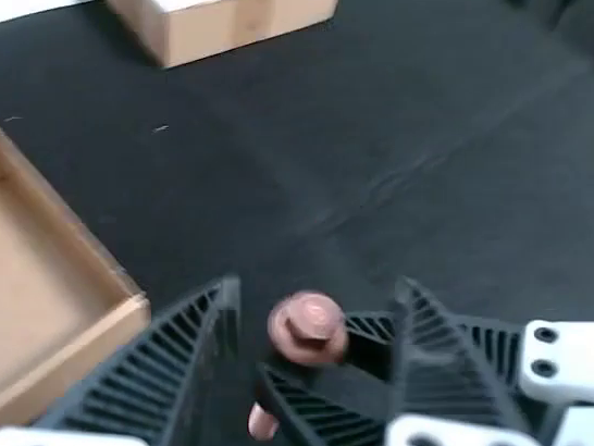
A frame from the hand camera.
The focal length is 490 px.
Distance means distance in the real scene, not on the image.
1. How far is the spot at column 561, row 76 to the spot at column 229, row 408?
About 43 centimetres
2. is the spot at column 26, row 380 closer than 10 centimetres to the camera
No
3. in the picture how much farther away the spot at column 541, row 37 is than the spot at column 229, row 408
About 26 centimetres
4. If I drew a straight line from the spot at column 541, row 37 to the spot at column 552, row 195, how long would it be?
About 22 centimetres
